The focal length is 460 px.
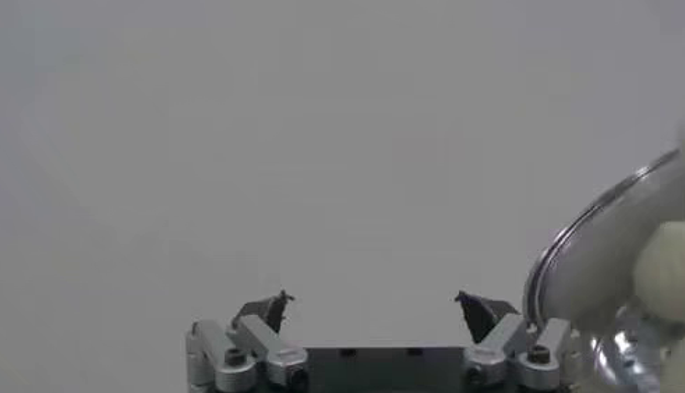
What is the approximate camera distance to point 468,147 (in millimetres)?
558

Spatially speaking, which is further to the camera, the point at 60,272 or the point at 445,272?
the point at 445,272

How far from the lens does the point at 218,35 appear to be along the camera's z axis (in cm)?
48.7

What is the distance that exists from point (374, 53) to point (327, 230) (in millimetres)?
209

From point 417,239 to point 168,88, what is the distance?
1.051ft

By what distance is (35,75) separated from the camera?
450mm

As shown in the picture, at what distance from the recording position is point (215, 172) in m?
0.491

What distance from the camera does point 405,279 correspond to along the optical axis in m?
0.540

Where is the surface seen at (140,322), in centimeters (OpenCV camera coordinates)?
(-21.2, 13.2, 48.1)

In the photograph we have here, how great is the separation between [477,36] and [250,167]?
31.7 cm

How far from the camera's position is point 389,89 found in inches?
20.98

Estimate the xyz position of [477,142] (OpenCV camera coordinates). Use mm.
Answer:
(166, -65, 561)

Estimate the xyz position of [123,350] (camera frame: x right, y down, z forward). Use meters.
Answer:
(-0.229, 0.161, 0.478)

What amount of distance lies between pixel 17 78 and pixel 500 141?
1.728ft

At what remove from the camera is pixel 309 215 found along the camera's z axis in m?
0.515

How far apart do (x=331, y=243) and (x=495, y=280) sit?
212 millimetres

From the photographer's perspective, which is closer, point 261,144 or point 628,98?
point 261,144

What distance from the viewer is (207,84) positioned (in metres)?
0.486

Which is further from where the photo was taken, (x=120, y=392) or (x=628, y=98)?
(x=628, y=98)

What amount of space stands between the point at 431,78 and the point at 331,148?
14.8cm

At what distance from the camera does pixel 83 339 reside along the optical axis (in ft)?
1.542
